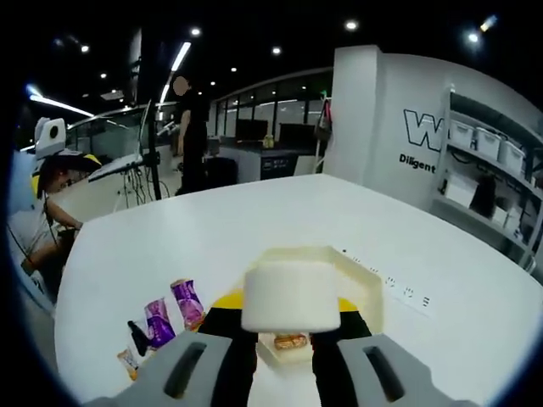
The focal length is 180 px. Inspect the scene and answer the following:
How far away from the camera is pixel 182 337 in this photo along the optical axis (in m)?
0.051

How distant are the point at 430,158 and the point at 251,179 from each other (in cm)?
238.1

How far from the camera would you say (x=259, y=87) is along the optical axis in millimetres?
4048

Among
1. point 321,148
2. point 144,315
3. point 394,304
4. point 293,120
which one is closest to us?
point 144,315

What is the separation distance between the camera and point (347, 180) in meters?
2.353

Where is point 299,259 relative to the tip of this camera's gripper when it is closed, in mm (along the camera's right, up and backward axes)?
(21, -27, -176)

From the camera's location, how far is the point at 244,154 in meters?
2.278

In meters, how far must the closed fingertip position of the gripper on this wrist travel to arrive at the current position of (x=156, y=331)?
0.182

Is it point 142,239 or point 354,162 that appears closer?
point 142,239

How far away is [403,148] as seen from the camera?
1.860m

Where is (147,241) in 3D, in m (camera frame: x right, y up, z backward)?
(-0.298, -0.066, -0.313)

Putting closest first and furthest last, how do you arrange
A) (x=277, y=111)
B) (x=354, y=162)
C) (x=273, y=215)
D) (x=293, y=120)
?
(x=273, y=215) → (x=354, y=162) → (x=293, y=120) → (x=277, y=111)

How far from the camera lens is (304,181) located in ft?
2.750

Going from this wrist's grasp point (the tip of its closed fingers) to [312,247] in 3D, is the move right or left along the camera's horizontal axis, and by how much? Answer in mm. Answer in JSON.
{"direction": "right", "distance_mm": 44}

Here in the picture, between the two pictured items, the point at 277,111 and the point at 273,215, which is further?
the point at 277,111

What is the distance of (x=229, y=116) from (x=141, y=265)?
5.939 m

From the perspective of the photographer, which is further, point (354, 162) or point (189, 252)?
point (354, 162)

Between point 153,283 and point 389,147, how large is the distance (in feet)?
8.641

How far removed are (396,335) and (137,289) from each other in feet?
1.307

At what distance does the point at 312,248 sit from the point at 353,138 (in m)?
2.272

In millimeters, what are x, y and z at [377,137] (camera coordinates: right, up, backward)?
(1302, 1006, -2041)

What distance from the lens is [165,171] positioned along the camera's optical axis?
149.62 inches

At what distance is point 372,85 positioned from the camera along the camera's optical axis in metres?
1.678

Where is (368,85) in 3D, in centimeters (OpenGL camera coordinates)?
(115.0, 167.0, -171.9)

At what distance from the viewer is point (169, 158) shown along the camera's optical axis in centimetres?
387.6

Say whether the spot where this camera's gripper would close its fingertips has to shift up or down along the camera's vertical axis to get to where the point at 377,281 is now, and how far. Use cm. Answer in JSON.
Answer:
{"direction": "down", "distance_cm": 5.3}

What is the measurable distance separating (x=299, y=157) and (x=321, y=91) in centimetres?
181.1
